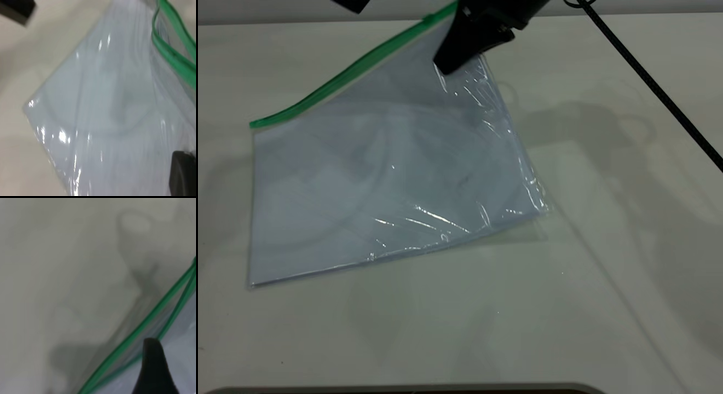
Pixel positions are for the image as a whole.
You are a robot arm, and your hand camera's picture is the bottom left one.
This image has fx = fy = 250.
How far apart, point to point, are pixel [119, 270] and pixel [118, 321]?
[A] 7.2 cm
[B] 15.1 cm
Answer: [A]
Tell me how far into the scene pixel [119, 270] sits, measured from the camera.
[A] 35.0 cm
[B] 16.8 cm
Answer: [A]
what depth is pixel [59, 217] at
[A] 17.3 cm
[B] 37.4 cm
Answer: [B]
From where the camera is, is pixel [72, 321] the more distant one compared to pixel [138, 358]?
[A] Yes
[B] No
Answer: [A]
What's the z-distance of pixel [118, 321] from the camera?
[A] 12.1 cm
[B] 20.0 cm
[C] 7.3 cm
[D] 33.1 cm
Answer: [D]
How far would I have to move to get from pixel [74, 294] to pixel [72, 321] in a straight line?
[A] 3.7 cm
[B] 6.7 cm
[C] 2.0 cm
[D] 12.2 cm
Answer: [A]
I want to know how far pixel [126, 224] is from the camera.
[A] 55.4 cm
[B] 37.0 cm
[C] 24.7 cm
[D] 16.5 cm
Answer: [B]
